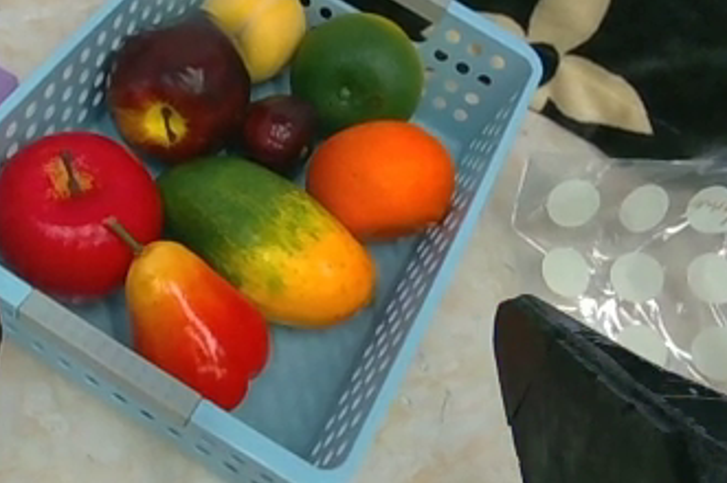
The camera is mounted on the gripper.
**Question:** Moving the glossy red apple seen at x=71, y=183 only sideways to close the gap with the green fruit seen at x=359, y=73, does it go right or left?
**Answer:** right

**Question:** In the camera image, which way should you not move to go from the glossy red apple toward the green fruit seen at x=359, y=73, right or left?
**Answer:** left

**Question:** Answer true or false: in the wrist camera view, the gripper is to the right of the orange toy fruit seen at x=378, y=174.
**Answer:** false

